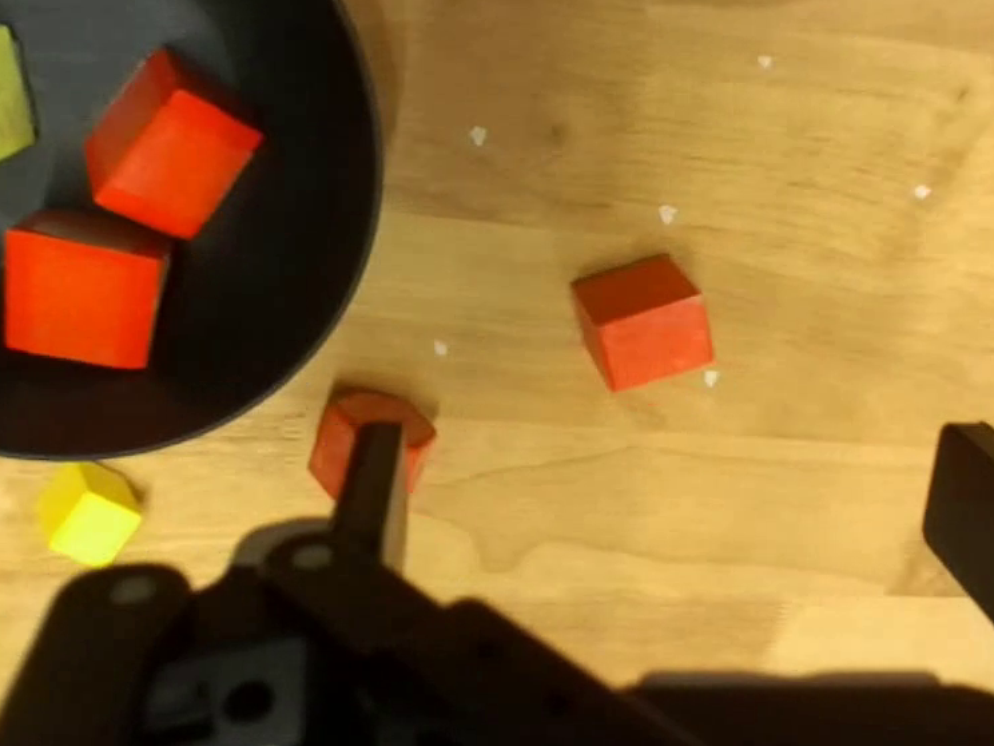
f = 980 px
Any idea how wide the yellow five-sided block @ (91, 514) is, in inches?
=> Around 1.3 in, I'd say.
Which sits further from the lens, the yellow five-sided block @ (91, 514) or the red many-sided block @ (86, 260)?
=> My answer is the yellow five-sided block.
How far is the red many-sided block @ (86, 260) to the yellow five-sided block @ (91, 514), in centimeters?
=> ~10.7 cm
